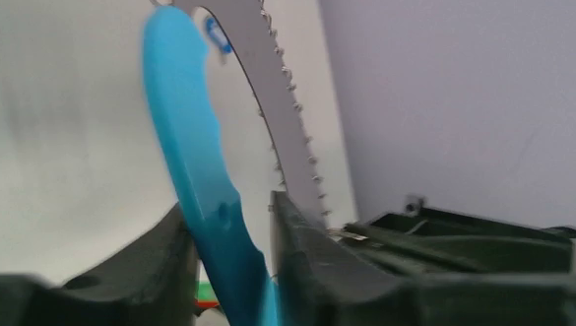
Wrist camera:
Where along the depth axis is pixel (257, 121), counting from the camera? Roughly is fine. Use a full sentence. From the viewpoint of this photo, pixel (257, 121) is 0.50 m away.
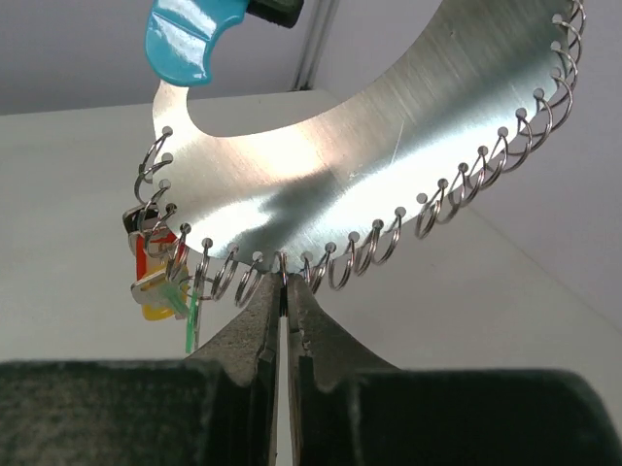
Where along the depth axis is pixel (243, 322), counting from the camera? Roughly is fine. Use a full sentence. From the viewpoint of this photo, pixel (243, 322) is 0.10 m away.
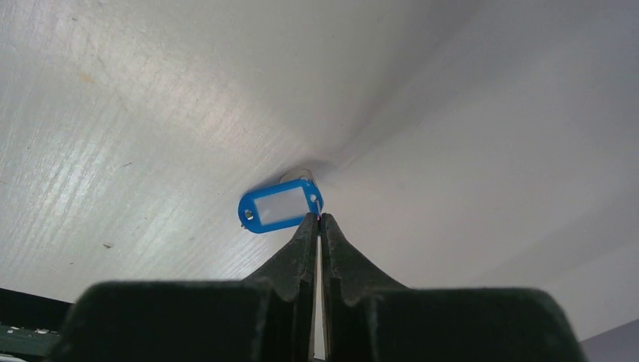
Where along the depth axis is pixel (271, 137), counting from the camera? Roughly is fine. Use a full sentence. From the viewpoint of this photo, pixel (271, 137) is 0.15 m away.
